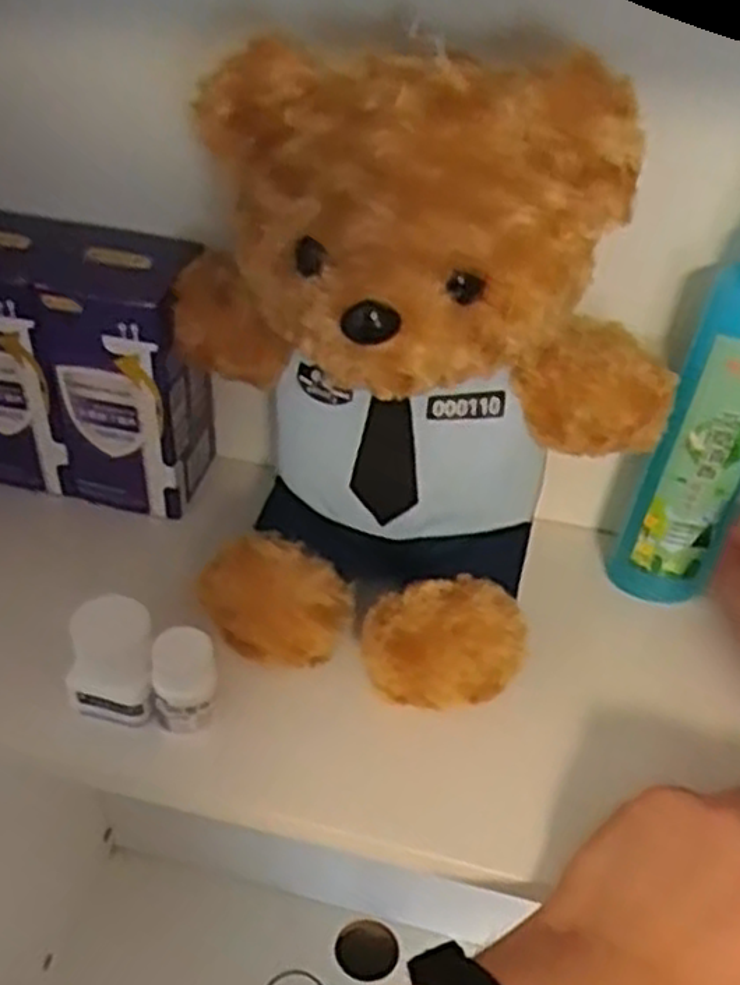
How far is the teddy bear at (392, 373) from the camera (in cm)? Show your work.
Endpoints: (422, 51), (422, 708)
Real size ≈ 26.5 cm
Size in the image = 708 − 51 = 657 px
Focal length ≈ 960 px
Distance = focal length × real size / size in the image = 960 × 26.5 / 657 = 38.7 cm
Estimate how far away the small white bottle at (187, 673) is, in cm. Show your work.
Endpoints: (183, 626), (183, 733)
Real size ≈ 4.6 cm
Size in the image = 733 − 626 = 107 px
Distance = focal length × real size / size in the image = 960 × 4.6 / 107 = 41.3 cm
